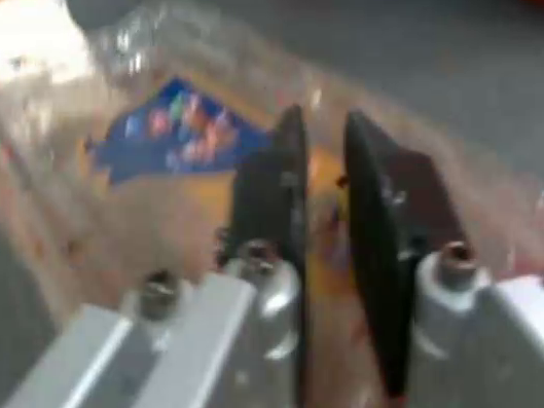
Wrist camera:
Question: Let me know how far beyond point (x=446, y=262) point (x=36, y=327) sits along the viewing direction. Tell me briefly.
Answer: Just about 8.1cm.

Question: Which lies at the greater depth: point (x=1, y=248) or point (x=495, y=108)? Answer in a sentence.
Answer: Point (x=495, y=108) is more distant.

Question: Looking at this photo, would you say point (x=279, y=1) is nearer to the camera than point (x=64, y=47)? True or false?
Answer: false

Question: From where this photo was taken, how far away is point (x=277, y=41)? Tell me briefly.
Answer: Depth: 28.6cm.

